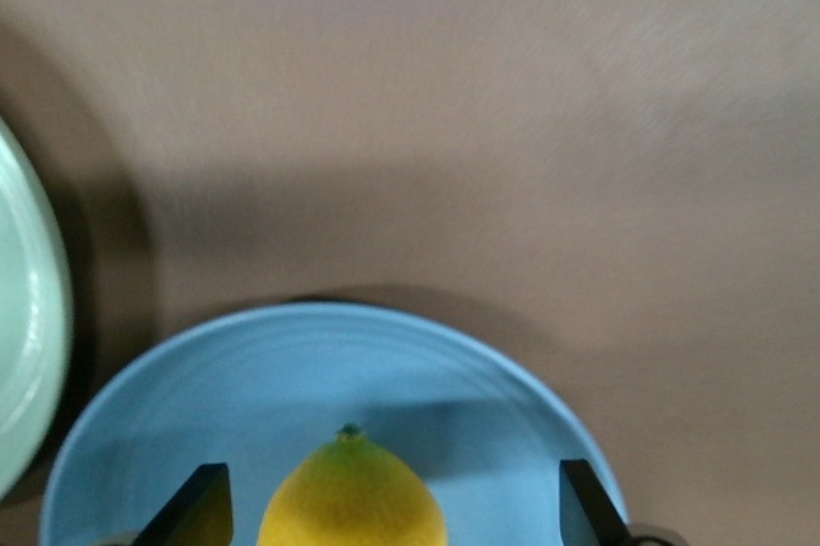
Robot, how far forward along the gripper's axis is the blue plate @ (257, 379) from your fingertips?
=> Roughly 29 millimeters.
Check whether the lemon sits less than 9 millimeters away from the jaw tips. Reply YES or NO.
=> NO.
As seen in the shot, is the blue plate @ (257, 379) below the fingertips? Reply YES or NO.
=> NO.
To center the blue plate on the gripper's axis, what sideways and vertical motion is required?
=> 49 millimeters left and 18 millimeters up.
